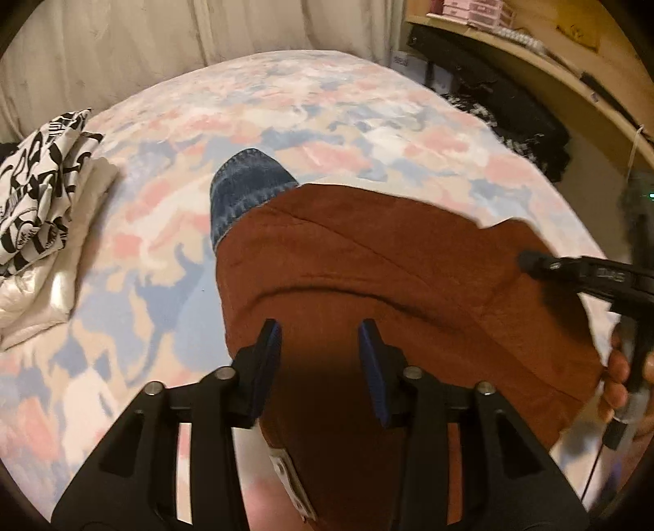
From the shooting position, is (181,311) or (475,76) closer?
(181,311)

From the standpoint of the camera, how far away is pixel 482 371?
12.7cm

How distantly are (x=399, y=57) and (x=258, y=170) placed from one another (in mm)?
1309

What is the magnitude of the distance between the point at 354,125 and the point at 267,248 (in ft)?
1.148

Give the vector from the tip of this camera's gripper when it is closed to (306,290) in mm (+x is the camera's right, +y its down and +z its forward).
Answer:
(-9, -18, 9)

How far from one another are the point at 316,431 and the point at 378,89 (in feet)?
2.252

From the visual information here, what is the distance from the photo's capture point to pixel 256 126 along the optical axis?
15.62 inches

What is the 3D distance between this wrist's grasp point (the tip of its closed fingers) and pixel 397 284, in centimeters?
5.1

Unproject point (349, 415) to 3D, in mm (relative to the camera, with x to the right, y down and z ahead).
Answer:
(12, 72, 101)

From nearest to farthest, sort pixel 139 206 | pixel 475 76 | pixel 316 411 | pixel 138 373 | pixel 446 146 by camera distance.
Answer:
1. pixel 316 411
2. pixel 138 373
3. pixel 139 206
4. pixel 446 146
5. pixel 475 76

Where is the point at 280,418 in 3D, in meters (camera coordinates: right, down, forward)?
(-0.021, 0.079, 0.107)

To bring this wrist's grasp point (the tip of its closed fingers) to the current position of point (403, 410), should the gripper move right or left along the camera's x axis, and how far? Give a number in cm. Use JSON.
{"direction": "right", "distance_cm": 2.4}

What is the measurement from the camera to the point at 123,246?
244 millimetres

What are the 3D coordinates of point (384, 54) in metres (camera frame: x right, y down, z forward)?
(0.304, -1.015, 0.922)

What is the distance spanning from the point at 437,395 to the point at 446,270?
12.4cm

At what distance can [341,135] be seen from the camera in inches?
15.01

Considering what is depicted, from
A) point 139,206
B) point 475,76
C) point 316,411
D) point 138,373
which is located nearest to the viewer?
point 316,411

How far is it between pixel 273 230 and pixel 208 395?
0.117 metres

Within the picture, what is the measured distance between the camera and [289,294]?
13.9cm

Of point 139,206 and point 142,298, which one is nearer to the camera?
point 142,298

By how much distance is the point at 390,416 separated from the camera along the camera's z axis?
62 millimetres

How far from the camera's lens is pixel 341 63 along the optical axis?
0.675m

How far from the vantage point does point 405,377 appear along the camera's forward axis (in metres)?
0.072

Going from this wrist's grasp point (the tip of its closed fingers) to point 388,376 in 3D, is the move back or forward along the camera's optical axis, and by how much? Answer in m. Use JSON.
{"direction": "back", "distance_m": 0.055}

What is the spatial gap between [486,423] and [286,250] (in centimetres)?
13.6

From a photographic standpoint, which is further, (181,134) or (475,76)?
(475,76)

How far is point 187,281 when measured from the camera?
0.730 feet
